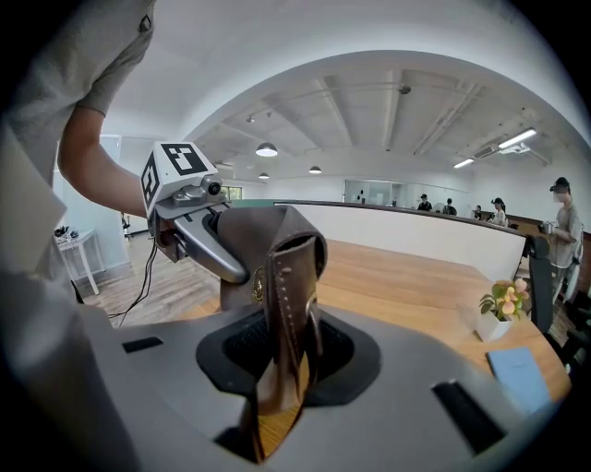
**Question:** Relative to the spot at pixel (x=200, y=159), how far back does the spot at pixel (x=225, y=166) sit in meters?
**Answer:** 5.037m.

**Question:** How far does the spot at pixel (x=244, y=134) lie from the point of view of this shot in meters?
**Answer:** 4.027m.

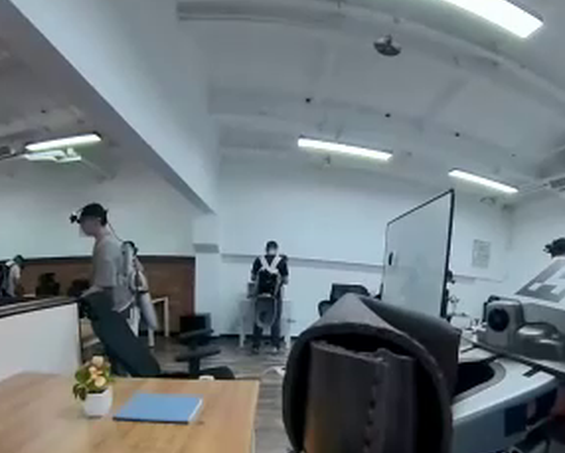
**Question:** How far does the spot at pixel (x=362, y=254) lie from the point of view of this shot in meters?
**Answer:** 4.963m.

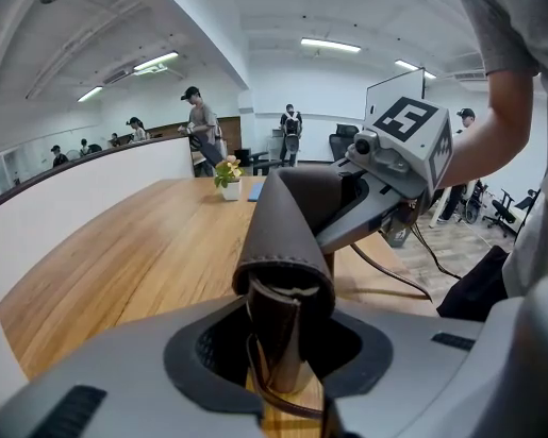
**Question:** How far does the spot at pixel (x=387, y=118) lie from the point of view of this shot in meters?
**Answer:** 0.134m.

